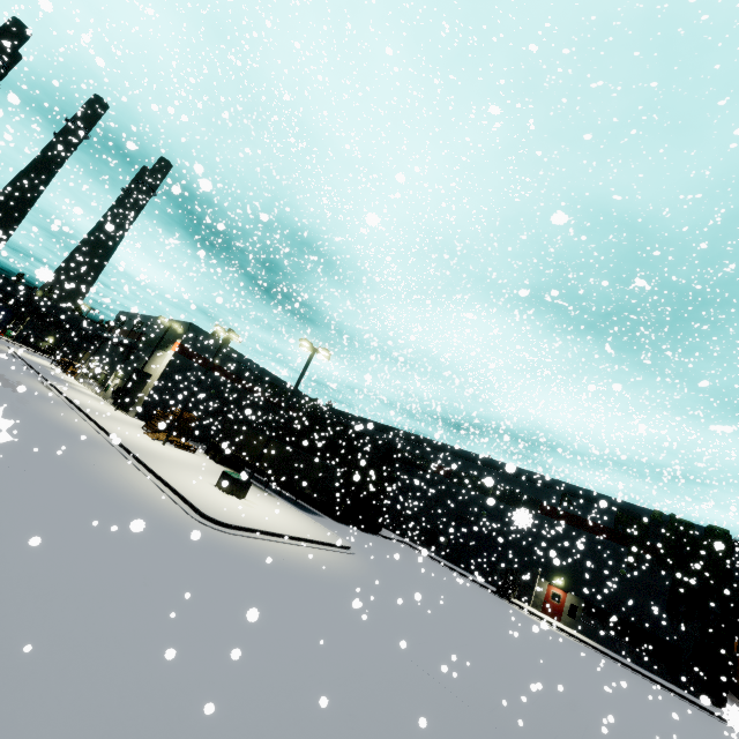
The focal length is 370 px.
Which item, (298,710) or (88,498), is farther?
(88,498)

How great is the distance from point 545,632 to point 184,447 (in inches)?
1157

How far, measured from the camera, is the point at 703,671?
80.2ft

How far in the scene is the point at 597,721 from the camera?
12.9 m

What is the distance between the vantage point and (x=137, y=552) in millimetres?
9836

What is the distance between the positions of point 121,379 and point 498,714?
150 feet

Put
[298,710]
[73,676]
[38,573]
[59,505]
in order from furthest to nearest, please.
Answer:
[59,505] > [38,573] > [298,710] > [73,676]

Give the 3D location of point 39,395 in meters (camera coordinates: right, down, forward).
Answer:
(-23.67, 1.87, 26.53)

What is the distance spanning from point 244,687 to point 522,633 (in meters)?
20.5

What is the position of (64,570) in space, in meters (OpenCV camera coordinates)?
(-6.28, 4.15, 7.60)

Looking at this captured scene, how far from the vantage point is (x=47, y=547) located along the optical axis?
26.8 ft

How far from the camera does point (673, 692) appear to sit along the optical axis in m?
23.3

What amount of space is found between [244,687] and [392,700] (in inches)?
146

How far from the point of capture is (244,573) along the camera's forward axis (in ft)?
38.3

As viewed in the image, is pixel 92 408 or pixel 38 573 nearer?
pixel 38 573

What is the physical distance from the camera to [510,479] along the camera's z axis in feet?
119

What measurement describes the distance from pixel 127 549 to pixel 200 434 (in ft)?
112

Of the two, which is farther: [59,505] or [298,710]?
[59,505]

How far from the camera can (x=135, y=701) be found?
5.34 metres

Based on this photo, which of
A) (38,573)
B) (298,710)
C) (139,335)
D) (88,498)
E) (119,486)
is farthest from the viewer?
(139,335)

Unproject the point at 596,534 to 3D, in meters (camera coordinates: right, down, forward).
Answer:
(18.99, 13.77, 30.92)

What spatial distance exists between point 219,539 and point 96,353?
4957 centimetres

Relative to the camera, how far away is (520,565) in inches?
1288
